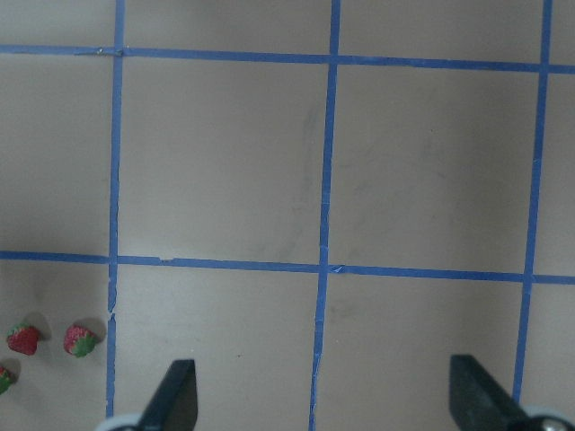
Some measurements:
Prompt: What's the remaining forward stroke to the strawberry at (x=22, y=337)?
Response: Approx. 29.2cm.

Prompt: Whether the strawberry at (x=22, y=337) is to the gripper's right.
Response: no

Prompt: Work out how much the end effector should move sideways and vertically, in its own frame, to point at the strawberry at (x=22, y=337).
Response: Left by 31.3cm / down by 10.9cm.

